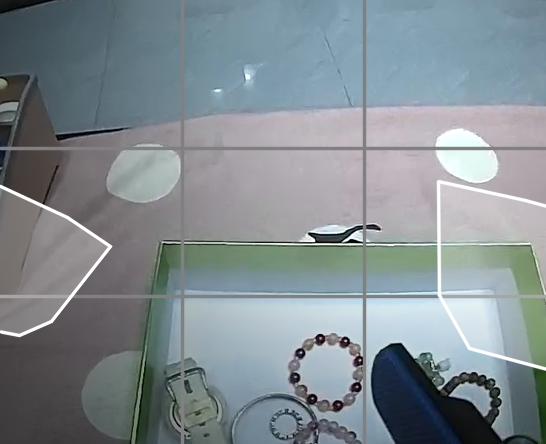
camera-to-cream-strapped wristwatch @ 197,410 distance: 26.7 cm
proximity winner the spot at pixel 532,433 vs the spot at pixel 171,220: the spot at pixel 532,433
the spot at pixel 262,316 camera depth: 36.6 cm
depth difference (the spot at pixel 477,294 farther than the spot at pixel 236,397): 5.4 cm
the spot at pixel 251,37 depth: 127.9 cm
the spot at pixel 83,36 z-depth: 127.1 cm
